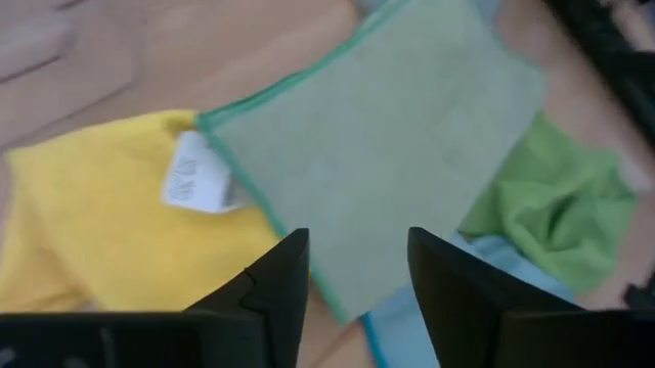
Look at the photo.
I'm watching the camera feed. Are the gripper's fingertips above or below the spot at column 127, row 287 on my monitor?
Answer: The gripper's fingertips appear above the spot at column 127, row 287 in the image.
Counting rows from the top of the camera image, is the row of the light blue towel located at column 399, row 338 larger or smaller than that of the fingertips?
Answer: The row number is larger for the light blue towel located at column 399, row 338.
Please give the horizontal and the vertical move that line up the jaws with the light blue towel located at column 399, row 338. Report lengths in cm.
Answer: I'd say 4.7 cm to the right and 15.7 cm down.
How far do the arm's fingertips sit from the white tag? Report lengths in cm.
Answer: roughly 13.5 cm
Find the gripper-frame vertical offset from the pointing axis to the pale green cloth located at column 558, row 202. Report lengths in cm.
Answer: The TCP, moving up or down in the gripper's own frame to center on the pale green cloth located at column 558, row 202, needs to go 7.5 cm down.
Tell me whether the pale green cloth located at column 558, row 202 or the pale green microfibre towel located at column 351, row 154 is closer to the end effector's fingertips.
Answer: The nearer one: the pale green microfibre towel.
